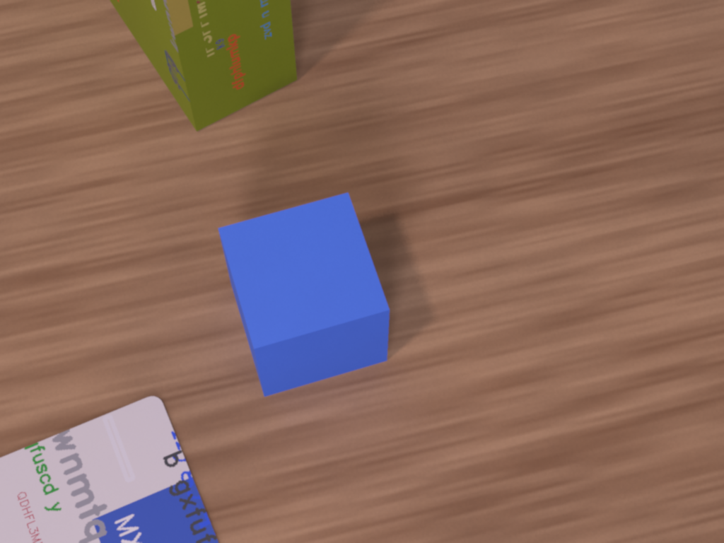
In three-dimensional space, how far apart are the spot at pixel (x=294, y=286) and the cube @ (x=307, y=293)? (Unit: cm) Reply in plain English.

I'd say 0.4 cm.

Verify: the spot at pixel (x=276, y=130) has smaller depth from the camera than the cube @ (x=307, y=293). (yes/no)

no

does the spot at pixel (x=92, y=138) exceed 20 cm in distance from the camera
(yes/no)

yes

From where this photo was taken, how far away is the spot at pixel (x=182, y=5)? (Unit: cm) Reply in plain English.

Maybe 31.2 cm.

Where along the depth axis is the spot at pixel (x=244, y=223), counting from the camera? (Unit: cm) Reply in plain English.

It's roughly 31.2 cm from the lens.

